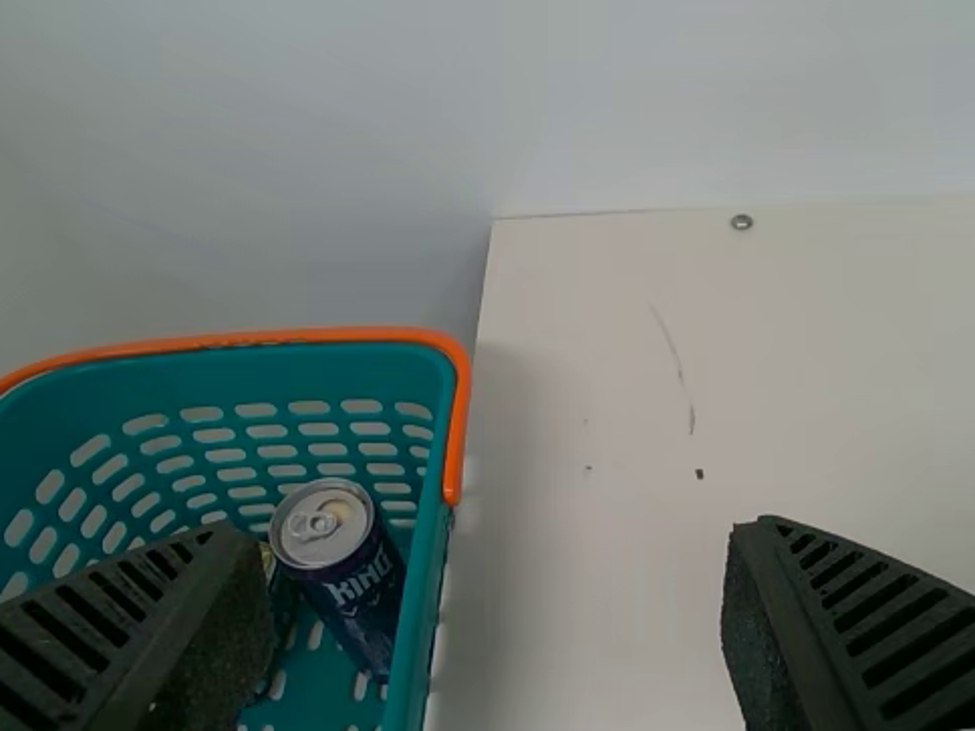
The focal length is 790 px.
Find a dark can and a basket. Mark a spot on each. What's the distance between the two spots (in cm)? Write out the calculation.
Dark can: at (331, 542), depth ≈ 39.5 cm
Basket: at (93, 454), depth ≈ 47.4 cm
Offset in the image plane ≈ 17.4 cm
Depth offset = 47.4 − 39.5 = 7.9 cm
Total distance = √(offset in the image plane² + depth offset²) = √(17.4² + 7.9²) = 19.1 cm
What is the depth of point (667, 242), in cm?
51.8
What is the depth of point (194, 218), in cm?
56.7
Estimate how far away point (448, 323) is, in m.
0.63
